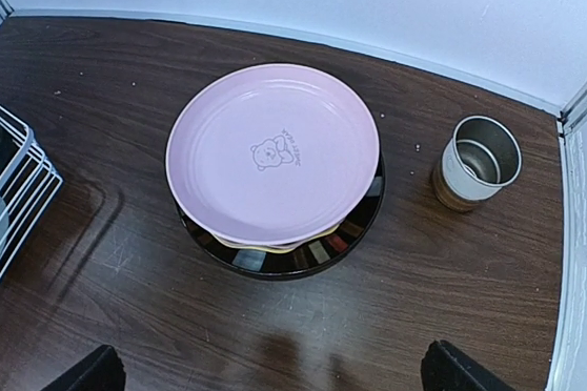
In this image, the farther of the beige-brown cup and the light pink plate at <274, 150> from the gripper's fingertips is the beige-brown cup.
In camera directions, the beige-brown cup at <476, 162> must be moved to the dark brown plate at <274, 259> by 9.0 inches left, 3.7 inches down and 1.1 inches back.
